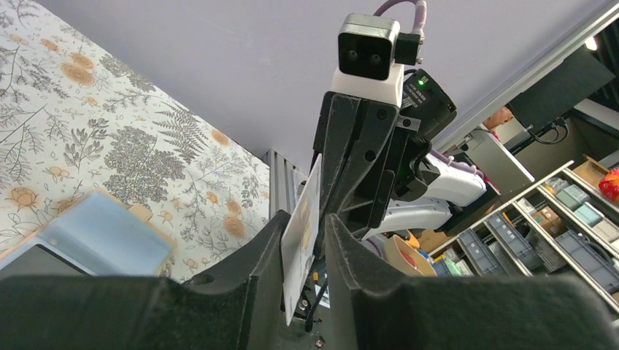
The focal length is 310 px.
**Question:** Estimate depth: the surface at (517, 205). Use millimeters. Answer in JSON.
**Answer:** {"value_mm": 3774}

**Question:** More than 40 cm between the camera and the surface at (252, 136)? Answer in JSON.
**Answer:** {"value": true}

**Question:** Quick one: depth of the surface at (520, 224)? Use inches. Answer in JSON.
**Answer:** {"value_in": 146.5}

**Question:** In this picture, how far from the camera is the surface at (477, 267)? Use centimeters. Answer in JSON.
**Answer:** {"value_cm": 371.5}

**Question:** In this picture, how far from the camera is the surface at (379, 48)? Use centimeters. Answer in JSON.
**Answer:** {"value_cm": 22.8}

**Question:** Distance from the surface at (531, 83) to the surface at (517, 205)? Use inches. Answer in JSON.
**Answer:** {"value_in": 145.5}

